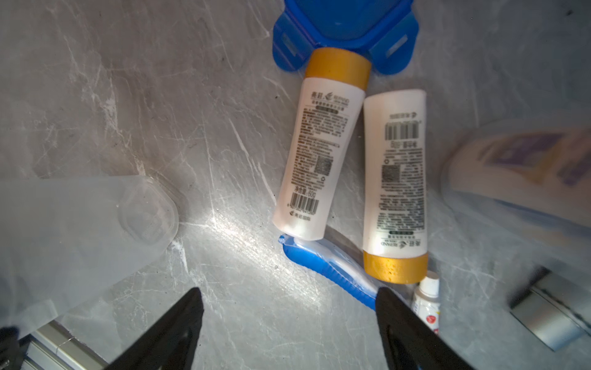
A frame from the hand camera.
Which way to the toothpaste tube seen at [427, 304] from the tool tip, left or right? Right.
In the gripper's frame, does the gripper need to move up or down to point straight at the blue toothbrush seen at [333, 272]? Down.
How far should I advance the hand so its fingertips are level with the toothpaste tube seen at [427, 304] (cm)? About 3.3 cm.
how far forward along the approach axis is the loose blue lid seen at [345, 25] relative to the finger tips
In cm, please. About 10.3 cm.
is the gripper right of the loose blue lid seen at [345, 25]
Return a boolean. False
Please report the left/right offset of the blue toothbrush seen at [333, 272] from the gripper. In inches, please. Right 1.3 in.
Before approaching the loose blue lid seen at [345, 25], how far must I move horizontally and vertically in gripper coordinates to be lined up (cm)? Right 3.6 cm and up 11.2 cm.
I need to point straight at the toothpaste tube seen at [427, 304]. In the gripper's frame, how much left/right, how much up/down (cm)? Right 9.7 cm and down 5.1 cm.
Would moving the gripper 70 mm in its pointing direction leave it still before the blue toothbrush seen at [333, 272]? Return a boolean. False
